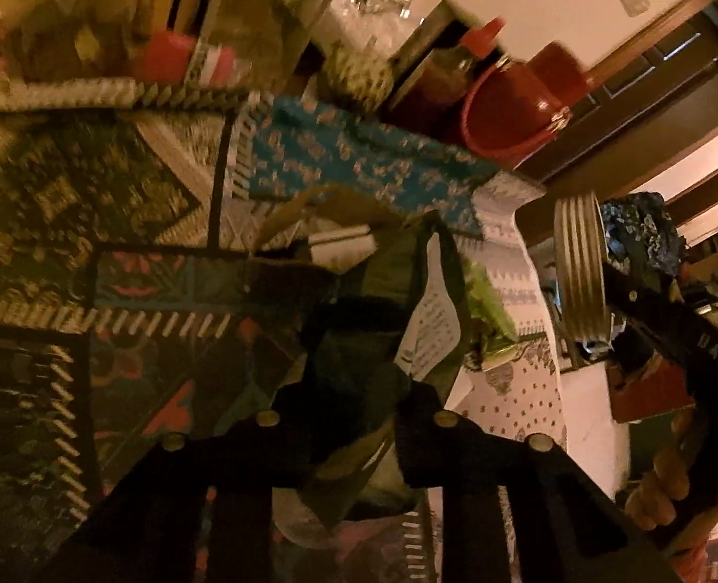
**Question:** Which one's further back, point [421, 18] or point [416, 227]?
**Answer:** Point [421, 18] is further away.

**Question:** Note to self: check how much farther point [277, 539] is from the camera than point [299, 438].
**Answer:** Around 2.0in, I think.

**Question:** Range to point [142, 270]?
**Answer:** Somewhere near 5.5in.

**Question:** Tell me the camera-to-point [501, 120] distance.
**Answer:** The camera is 9.7in from point [501, 120].

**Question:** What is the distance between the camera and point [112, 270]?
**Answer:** 5.1in.

